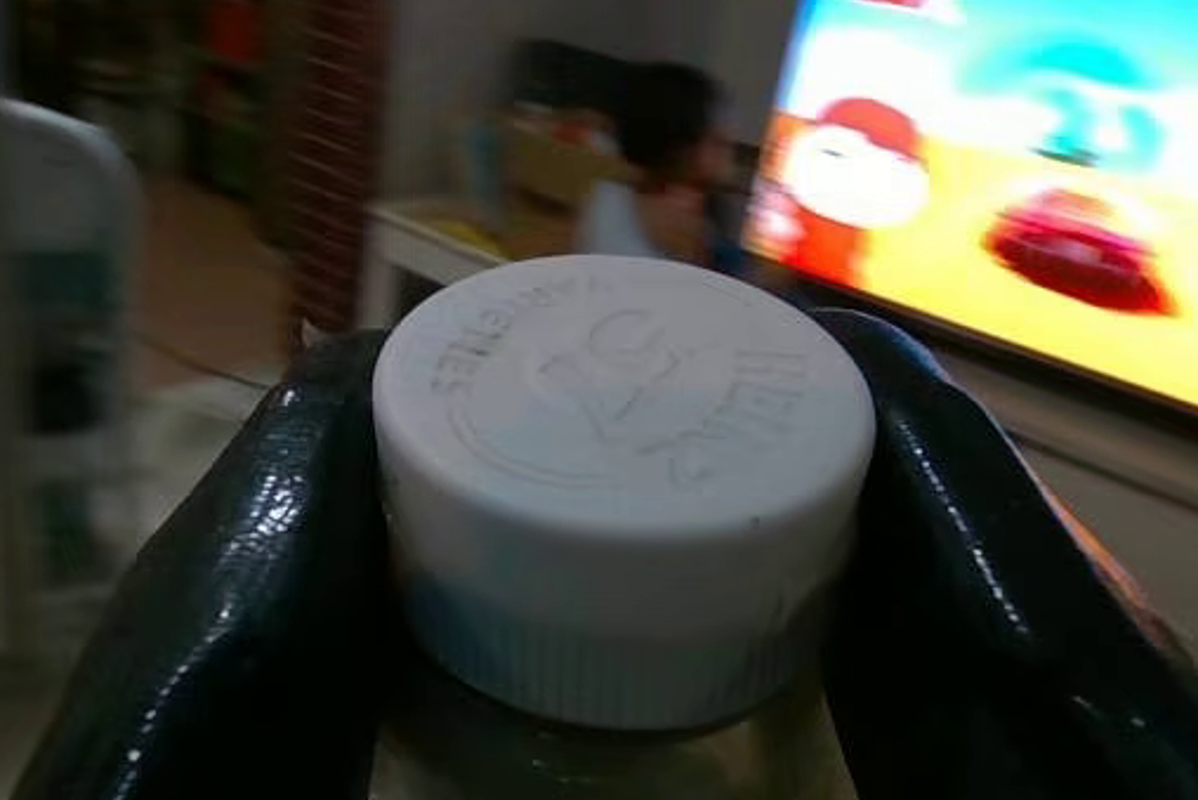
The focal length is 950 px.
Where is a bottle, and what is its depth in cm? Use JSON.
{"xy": [626, 442], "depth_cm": 6.5}
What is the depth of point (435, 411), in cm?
6.8
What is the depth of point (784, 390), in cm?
7.1
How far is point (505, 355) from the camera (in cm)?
7.4
